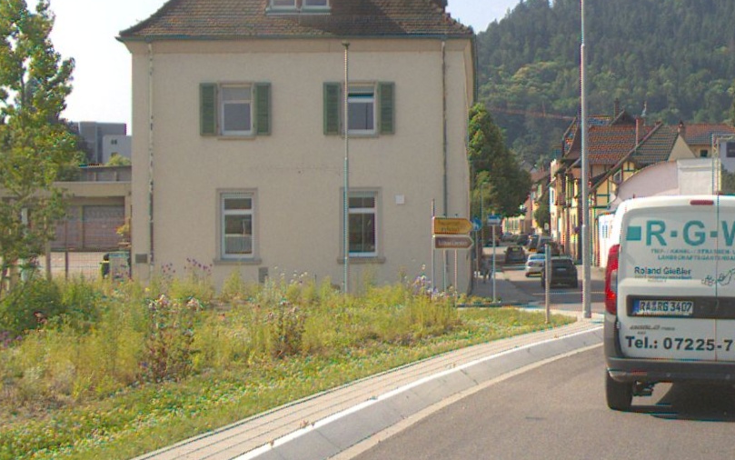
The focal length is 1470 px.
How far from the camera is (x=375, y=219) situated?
166ft

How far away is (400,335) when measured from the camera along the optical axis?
2202cm

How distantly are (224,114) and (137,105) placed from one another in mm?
2956

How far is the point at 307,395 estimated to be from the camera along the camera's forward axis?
12.9 metres

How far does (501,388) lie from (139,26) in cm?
3827

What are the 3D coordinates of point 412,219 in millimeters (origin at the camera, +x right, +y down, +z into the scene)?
(1549, -339, 50316)

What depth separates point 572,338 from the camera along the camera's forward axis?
2026 centimetres

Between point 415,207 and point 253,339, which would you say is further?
point 415,207

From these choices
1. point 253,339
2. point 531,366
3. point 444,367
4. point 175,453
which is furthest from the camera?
point 253,339

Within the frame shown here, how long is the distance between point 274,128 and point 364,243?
559 centimetres

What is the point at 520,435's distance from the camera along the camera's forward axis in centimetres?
1119

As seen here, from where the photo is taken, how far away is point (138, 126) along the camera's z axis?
167 feet

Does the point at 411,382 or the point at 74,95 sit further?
the point at 74,95

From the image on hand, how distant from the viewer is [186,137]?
50.9 metres

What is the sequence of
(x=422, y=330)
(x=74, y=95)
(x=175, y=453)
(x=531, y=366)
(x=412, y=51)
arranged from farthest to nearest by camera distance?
1. (x=412, y=51)
2. (x=74, y=95)
3. (x=422, y=330)
4. (x=531, y=366)
5. (x=175, y=453)

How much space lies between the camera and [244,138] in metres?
50.7

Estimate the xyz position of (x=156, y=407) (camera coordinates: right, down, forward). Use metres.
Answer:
(-1.87, 1.51, 13.34)

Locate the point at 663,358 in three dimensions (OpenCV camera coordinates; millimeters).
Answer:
(2480, 1031, 12160)

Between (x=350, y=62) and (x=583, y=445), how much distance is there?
133ft

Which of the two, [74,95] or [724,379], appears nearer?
[724,379]

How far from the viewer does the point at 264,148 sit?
50.7 m

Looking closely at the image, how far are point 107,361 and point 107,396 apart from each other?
0.71m

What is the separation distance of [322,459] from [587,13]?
54.6 feet
